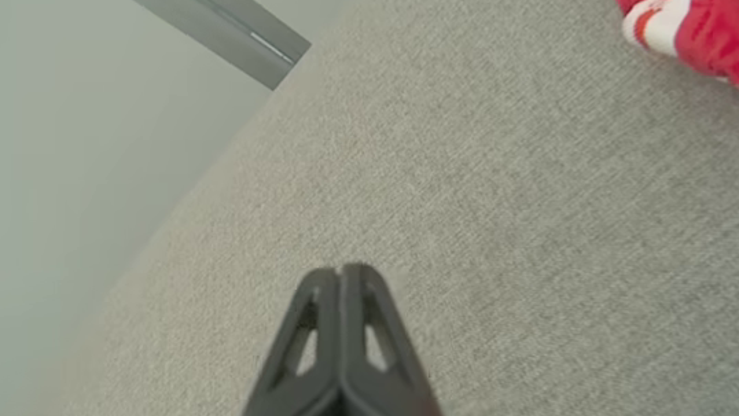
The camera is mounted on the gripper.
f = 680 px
(1) what is distance of the spot at pixel [466, 357] to the camera
In inches, please. Number only.
Solution: 7.8
(2) What's the 3D distance the spot at pixel [466, 357] to the spot at pixel [280, 159] in inches? Number only.
Solution: 7.4
(3) The spot at pixel [76, 62] vs the spot at pixel [223, 279]: how much deeper into the scene is the first in inches? Number only.
Solution: 15.4
(4) Quick one: the spot at pixel [98, 254] or the spot at pixel [322, 136], which is farther out from the camera?
Solution: spot at pixel [98, 254]
(5) Looking at this photo, what's the depth of the spot at pixel [205, 217] in inches? Number only.
Solution: 16.3
(6) Quick sanity check: the spot at pixel [280, 159] more than 20 inches out from the camera? Yes or no?
Solution: No
